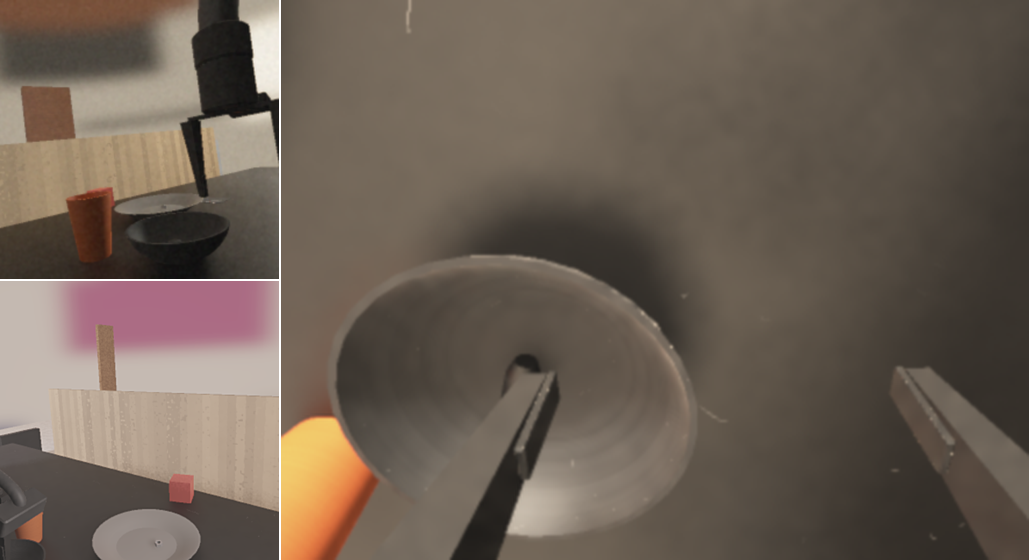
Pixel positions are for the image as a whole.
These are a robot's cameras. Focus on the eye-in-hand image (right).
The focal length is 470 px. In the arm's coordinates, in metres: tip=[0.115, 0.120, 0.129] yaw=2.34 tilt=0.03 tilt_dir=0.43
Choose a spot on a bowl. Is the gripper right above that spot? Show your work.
Bowl: pixel (457, 359)
Where the gripper would land: (715, 280)
Offset right in the image ~ -0.114 m
Offset up in the image ~ -0.036 m
Image right, in the arm's axes = (cos(yaw), sin(yaw)) = (cos(2.34), sin(2.34)) = (-0.696, 0.718)
Image up, in the arm's axes = (-sin(yaw), cos(yaw)) = (-0.718, -0.696)
Move = offset right * image right + offset up * image up = -0.114 * (-0.696, 0.718) + (-0.036) * (-0.718, -0.696) = (0.105, -0.057) m
Target = tip + move = (0.115, 0.120) + (0.105, -0.057) = (0.220, 0.063) m
Length of the move = sqrt(0.105**2 + (-0.057)**2) = 0.119 m
Lined up (within 0.02 m)? 0.119 >= 0.02, so no
